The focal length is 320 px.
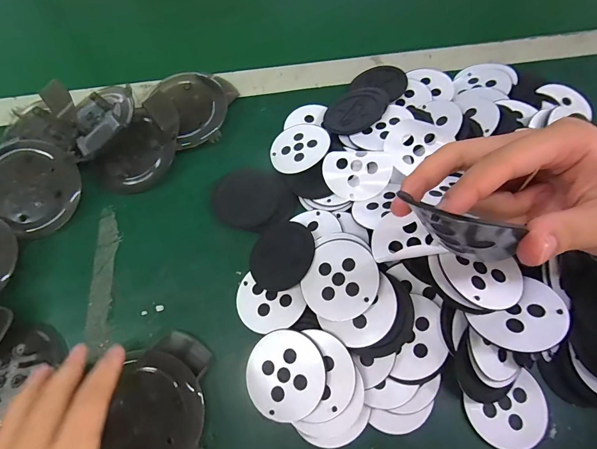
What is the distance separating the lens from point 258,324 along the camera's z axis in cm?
26.4

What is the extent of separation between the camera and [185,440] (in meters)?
0.234

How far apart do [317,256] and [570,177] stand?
0.170 metres

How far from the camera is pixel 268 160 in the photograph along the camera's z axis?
0.332 m

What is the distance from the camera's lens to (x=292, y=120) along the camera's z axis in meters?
0.349

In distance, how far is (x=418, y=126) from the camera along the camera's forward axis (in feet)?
0.940

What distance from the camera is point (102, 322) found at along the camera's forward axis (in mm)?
279

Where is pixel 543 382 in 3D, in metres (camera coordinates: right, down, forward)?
(0.194, 0.125, 0.247)

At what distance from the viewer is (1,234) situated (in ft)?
0.971

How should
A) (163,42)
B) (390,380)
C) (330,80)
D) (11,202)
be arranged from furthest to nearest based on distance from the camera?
(163,42), (330,80), (11,202), (390,380)

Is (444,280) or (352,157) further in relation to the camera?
(352,157)

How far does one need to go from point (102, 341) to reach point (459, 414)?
0.290m

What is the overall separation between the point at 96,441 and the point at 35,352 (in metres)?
0.141

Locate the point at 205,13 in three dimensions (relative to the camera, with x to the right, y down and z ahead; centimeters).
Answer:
(-23.0, -52.5, 81.8)

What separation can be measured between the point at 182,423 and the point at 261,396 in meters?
0.058

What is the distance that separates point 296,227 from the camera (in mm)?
289

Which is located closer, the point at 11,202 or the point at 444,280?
the point at 444,280

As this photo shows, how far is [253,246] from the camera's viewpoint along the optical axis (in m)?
0.298

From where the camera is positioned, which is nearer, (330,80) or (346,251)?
(346,251)

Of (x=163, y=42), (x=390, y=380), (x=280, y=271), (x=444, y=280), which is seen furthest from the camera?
(x=163, y=42)

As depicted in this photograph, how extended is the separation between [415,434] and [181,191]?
291mm

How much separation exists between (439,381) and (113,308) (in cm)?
27.5

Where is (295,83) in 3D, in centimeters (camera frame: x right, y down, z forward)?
(-0.3, -16.3, 37.5)
